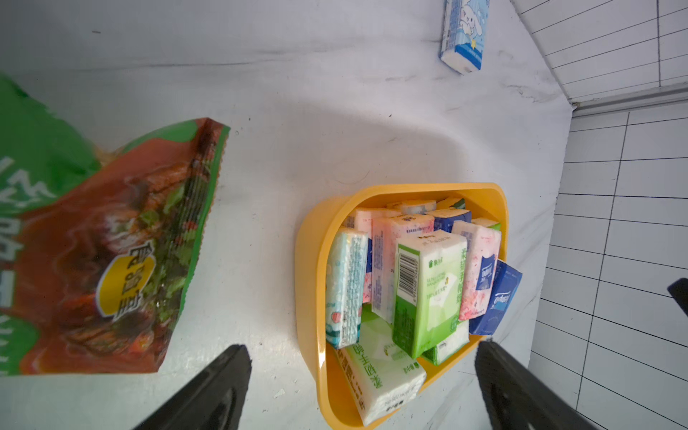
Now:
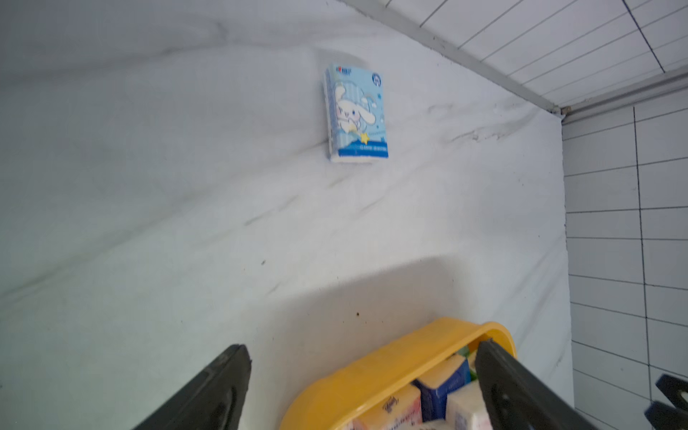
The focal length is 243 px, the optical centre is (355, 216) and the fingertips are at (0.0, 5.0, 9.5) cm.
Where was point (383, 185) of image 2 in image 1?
[463, 97]
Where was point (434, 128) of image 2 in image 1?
[499, 69]
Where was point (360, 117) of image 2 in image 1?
[474, 26]
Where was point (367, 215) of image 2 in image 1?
[450, 114]
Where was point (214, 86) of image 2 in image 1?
out of view
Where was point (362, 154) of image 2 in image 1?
[467, 57]
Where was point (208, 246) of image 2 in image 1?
[364, 83]
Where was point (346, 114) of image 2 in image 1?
[467, 18]
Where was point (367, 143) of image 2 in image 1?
[473, 49]
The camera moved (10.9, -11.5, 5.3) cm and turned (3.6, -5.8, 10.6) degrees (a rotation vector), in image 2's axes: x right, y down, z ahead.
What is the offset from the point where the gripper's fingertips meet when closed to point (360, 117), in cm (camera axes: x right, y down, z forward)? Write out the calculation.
Same point in image 1: (474, 26)
Lens distortion: small
Without the rotation = (474, 26) rotated by (-3.6, 5.8, -10.6) degrees = (463, 21)
Shift in x = 463 - 360 = 103 px
Pixels from centre = 463 - 355 = 108 px
Depth = (focal length · move right - pixels from centre · move ahead) / shift = (243 · 10.9 - 108 · 5.3) / 103 = (2648.7 - 572.4) / 103 = 2076.3 / 103 = 20.2 cm
Right of the camera ≈ 0.4 cm
Down from the camera ≈ -7.7 cm
From the fingertips = (right, down, depth) - fingertips = (0.4, -7.7, 20.2) - (0.0, 5.0, 9.5) = (0.4, -12.7, 10.7) cm
Between the fingers? no
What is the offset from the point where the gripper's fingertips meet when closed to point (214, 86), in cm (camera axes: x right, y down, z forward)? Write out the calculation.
Same point in image 1: out of view, so can't triangulate
Estimated depth ≈ 16.8 cm
Right of the camera ≈ -9.9 cm
Down from the camera ≈ -8.5 cm
From the fingertips = (right, down, depth) - fingertips = (-9.9, -8.5, 16.8) - (0.0, 5.0, 9.5) = (-9.9, -13.5, 7.3) cm
Between the fingers? no
